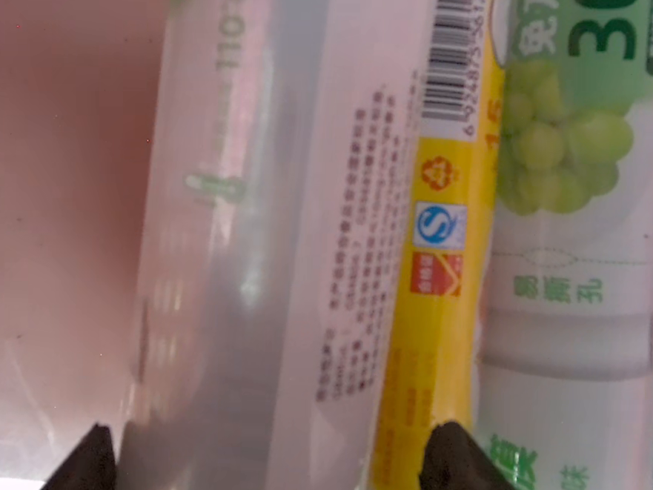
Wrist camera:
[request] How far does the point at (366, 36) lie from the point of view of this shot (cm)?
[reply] 6.5 centimeters
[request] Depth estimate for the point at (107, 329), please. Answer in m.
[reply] 0.126 meters
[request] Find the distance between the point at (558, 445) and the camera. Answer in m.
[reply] 0.126 meters
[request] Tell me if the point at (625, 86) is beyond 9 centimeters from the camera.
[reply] Yes
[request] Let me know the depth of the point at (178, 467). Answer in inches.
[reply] 2.9 inches
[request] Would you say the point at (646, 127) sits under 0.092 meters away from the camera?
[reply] No
